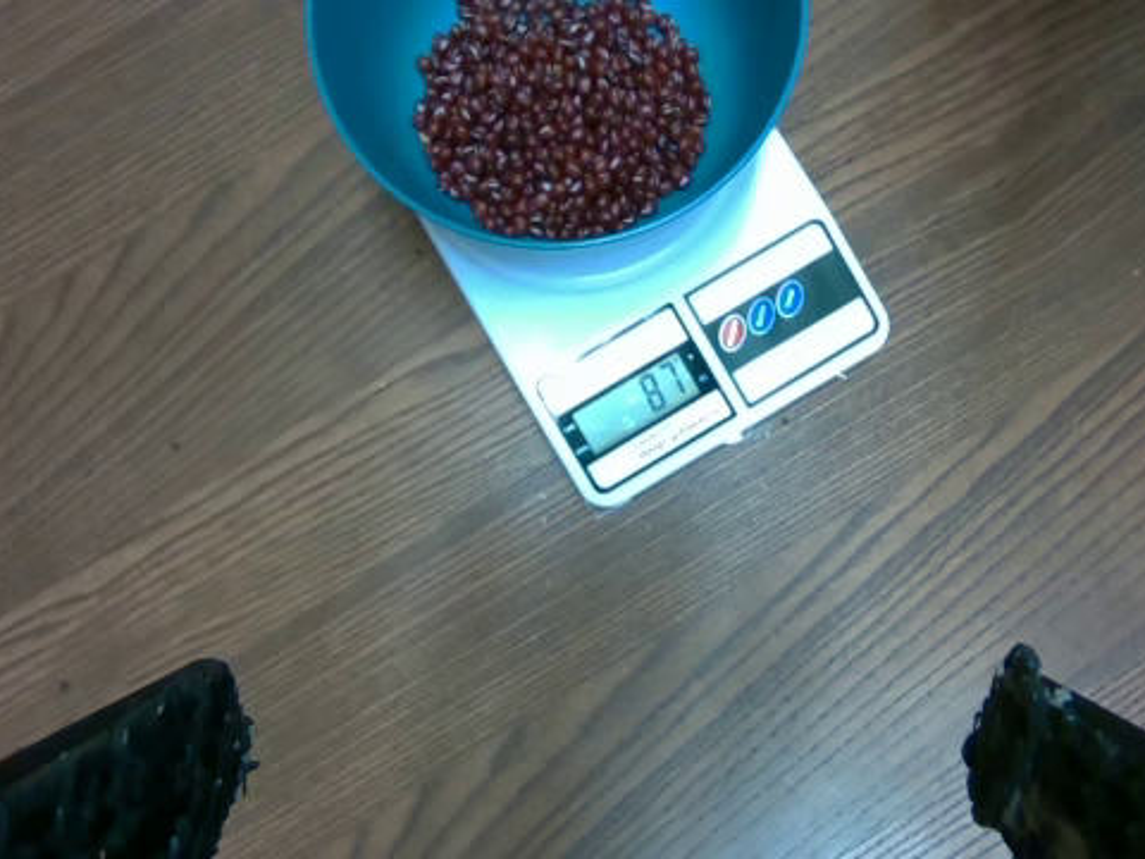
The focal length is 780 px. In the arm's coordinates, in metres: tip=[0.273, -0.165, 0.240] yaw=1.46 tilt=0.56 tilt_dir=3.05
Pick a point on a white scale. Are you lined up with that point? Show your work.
White scale: at (666, 332)
Going straight down, the gripper lands at: (625, 567)
Offset right in the image ≈ 0.016 m
Offset up in the image ≈ 0.101 m
Image right, in the arm's axes = (cos(yaw), sin(yaw)) = (cos(1.46), sin(1.46)) = (0.111, 0.994)
Image up, in the arm's axes = (-sin(yaw), cos(yaw)) = (-0.994, 0.111)
Move = offset right × image right + offset up × image up = 0.016 × (0.111, 0.994) + 0.101 × (-0.994, 0.111) = (-0.099, 0.027) m
New position = tip + move = (0.273, -0.165) + (-0.099, 0.027) = (0.174, -0.138) m
Length of the move = √((-0.099)² + 0.027²) = 0.103 m
Lined up (within 0.02 m)? 0.103 ≥ 0.02, so no
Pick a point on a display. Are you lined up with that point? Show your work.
Display: at (657, 390)
Going straight down, the gripper lands at: (625, 567)
Offset right in the image ≈ 0.013 m
Offset up in the image ≈ 0.077 m
Image right, in the arm's axes = (cos(yaw), sin(yaw)) = (cos(1.46), sin(1.46)) = (0.111, 0.994)
Image up, in the arm's axes = (-sin(yaw), cos(yaw)) = (-0.994, 0.111)
Move = offset right × image right + offset up × image up = 0.013 × (0.111, 0.994) + 0.077 × (-0.994, 0.111) = (-0.075, 0.021) m
New position = tip + move = (0.273, -0.165) + (-0.075, 0.021) = (0.198, -0.144) m
Length of the move = √((-0.075)² + 0.021²) = 0.078 m
Lined up (within 0.02 m)? 0.078 ≥ 0.02, so no
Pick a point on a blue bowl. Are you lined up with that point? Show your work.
Blue bowl: at (370, 34)
Going straight down, the gripper lands at: (625, 567)
Offset right in the image ≈ -0.098 m
Offset up in the image ≈ 0.201 m
Image right, in the arm's axes = (cos(yaw), sin(yaw)) = (cos(1.46), sin(1.46)) = (0.111, 0.994)
Image up, in the arm's axes = (-sin(yaw), cos(yaw)) = (-0.994, 0.111)
Move = offset right × image right + offset up × image up = -0.098 × (0.111, 0.994) + 0.201 × (-0.994, 0.111) = (-0.211, -0.075) m
New position = tip + move = (0.273, -0.165) + (-0.211, -0.075) = (0.062, -0.240) m
Length of the move = √((-0.211)² + (-0.075)²) = 0.224 m
Lined up (within 0.02 m)? 0.224 ≥ 0.02, so no
